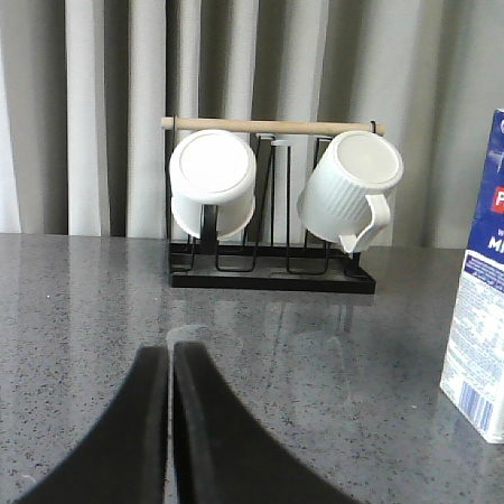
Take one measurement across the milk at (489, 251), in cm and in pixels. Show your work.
Physical size ≈ 18.9 cm
Endpoints: (489, 142), (489, 441)
Size in the image = 441 − 142 = 299 px
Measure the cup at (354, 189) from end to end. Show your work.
Physical size ≈ 11.7 cm
Endpoints: (327, 240), (382, 138)
Size in the image = √((382 − 327)² + (240 − 138)²) = 116 px
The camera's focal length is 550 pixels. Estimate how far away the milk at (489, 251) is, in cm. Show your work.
Distance = focal length × physical size / size in the image = 550 × 18.9 / 299 = 34.8 cm
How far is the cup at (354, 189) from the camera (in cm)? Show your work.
Distance = focal length × physical size / size in the image = 550 × 11.7 / 116 = 55.5 cm
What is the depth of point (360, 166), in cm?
53.1
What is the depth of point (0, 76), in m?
0.716
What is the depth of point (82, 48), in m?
0.711
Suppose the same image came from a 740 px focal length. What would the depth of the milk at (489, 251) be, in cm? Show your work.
Distance = focal length × physical size / size in the image = 740 × 18.9 / 299 = 46.8 cm
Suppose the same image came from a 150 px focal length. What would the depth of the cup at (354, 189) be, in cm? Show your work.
Distance = focal length × physical size / size in the image = 150 × 11.7 / 116 = 15.1 cm
